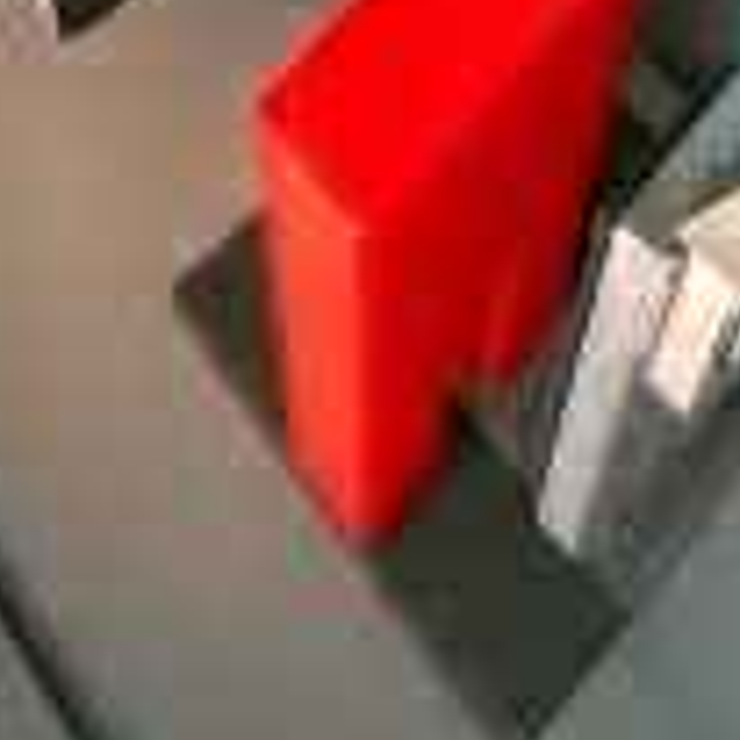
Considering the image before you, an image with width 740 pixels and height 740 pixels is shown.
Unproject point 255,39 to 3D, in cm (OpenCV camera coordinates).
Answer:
(-3.2, -6.8, 30.8)

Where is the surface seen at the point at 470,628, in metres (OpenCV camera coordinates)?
(0.022, 0.044, 0.256)

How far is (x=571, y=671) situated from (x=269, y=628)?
0.10m

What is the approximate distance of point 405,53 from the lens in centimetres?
16.7

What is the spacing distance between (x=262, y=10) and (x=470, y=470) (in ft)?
0.37

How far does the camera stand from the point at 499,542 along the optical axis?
266 mm

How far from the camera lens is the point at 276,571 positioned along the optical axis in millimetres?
316

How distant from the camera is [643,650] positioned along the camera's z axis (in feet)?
0.89

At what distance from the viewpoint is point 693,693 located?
0.27m

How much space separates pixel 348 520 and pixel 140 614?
0.393ft

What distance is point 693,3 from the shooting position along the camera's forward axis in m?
0.26

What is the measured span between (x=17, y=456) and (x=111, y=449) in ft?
0.13

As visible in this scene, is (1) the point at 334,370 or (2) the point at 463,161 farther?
(1) the point at 334,370

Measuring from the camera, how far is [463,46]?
0.17m

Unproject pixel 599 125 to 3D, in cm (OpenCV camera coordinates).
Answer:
(4.2, -3.4, 21.1)

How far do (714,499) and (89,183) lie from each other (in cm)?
19.3

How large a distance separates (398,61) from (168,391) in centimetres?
17.9

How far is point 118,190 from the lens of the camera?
0.33 meters

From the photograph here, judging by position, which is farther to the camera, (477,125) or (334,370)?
(334,370)

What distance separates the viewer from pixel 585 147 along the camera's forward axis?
0.695 feet
